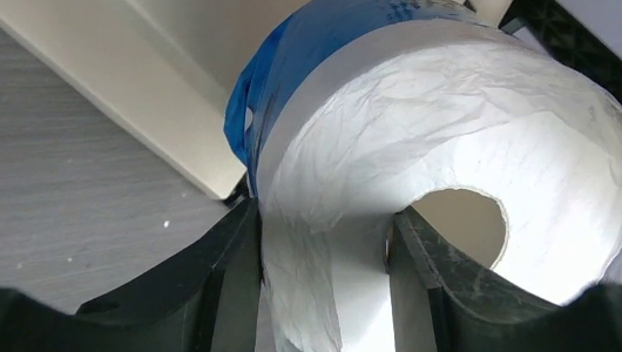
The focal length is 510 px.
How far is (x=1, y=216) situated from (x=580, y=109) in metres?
0.40

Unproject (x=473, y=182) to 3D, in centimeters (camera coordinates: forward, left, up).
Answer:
(12.9, -4.2, -0.2)

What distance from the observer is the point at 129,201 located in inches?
17.25

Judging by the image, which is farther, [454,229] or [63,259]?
[63,259]

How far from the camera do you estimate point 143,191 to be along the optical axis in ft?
1.46

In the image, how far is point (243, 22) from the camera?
0.761 feet

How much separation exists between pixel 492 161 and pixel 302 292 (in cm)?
6.1

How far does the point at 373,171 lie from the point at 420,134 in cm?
1.5

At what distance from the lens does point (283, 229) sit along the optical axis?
0.13m

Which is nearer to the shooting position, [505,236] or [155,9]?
[505,236]

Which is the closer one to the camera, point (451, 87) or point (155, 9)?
point (451, 87)

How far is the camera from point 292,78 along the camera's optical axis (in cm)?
13.7

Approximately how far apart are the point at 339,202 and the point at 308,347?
1.77 inches

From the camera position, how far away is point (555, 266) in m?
0.14

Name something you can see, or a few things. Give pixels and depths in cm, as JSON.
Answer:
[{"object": "roll", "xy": [446, 163], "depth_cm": 12.5}]

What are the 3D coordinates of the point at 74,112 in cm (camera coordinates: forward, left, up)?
(40.8, 18.8, 5.1)

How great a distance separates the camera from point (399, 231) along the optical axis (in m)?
0.12

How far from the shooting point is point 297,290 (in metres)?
0.14
